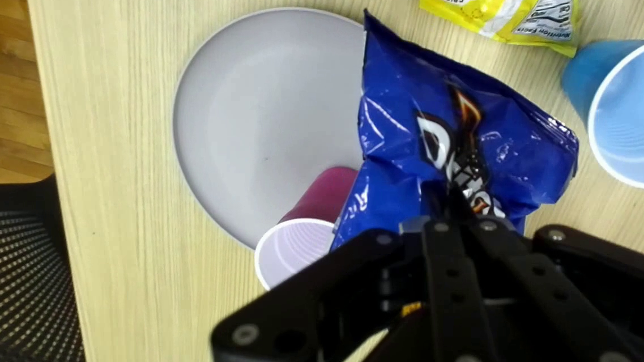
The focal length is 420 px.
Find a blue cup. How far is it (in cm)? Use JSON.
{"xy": [643, 85], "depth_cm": 33.2}
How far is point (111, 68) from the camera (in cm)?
41.1
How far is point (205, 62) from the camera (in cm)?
38.7
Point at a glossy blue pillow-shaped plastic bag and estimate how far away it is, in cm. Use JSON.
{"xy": [451, 130], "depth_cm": 15.4}
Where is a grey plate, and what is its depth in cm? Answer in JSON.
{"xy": [265, 107], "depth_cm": 39.9}
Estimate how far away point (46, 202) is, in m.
0.776
